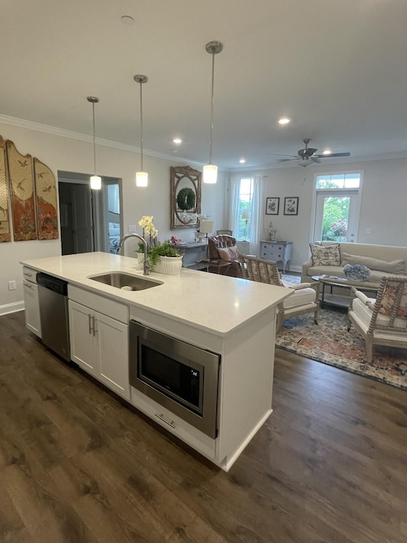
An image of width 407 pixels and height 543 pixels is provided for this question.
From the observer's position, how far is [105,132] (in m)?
4.24

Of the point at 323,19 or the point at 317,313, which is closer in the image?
the point at 323,19

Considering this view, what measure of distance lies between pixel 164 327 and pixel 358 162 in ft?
20.6

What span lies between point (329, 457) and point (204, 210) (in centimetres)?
627

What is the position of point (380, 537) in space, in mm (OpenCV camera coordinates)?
(843, 1268, 1483)

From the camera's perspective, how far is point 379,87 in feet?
8.79

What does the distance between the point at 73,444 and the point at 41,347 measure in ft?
5.14

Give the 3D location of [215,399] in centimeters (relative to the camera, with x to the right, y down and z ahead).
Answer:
(6, 71, 163)

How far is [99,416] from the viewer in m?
2.17

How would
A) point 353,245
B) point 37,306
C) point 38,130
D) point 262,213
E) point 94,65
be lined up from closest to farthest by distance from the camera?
point 94,65
point 37,306
point 38,130
point 353,245
point 262,213

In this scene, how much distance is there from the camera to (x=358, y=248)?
5.58 meters

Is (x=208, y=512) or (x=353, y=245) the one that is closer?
(x=208, y=512)

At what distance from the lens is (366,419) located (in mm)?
2234

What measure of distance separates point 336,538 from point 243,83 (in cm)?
331

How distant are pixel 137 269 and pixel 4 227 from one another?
232 cm

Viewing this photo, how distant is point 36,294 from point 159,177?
3.78 m

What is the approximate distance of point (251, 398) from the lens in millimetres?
1963

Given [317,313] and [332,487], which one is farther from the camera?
[317,313]

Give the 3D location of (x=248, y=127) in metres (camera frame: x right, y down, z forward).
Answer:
(0.66, -2.15, 3.99)

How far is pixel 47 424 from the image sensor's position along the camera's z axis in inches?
81.1

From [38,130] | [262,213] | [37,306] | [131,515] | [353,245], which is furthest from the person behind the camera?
[262,213]

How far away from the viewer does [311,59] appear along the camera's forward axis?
216 centimetres

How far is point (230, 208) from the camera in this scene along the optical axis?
26.5ft
